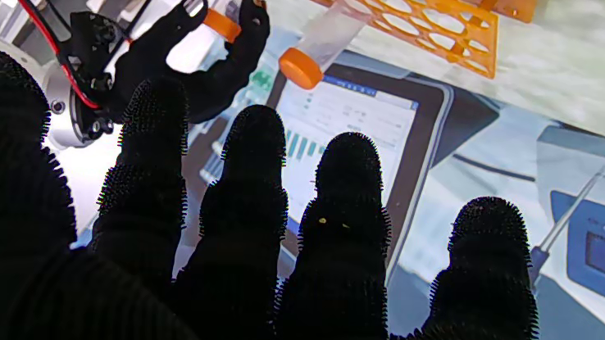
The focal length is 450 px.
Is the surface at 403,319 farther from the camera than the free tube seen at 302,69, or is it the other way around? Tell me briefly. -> The surface at 403,319 is farther.
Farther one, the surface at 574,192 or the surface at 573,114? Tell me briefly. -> the surface at 574,192
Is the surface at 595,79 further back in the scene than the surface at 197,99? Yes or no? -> Yes
